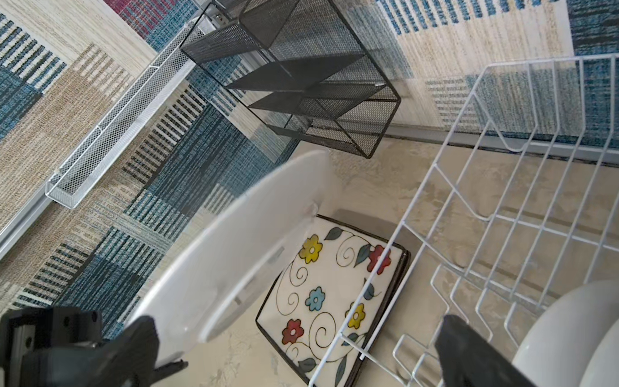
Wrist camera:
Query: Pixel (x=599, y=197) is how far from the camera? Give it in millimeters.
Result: about 371 mm
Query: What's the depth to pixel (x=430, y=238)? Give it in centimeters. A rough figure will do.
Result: about 48 cm
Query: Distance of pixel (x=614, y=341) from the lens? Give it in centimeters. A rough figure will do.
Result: about 18 cm
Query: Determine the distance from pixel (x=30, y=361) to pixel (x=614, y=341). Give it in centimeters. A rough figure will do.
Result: about 34 cm
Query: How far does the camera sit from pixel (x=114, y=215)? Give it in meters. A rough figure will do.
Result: about 0.71 m
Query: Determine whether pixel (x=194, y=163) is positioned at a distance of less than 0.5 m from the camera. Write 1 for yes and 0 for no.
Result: 0
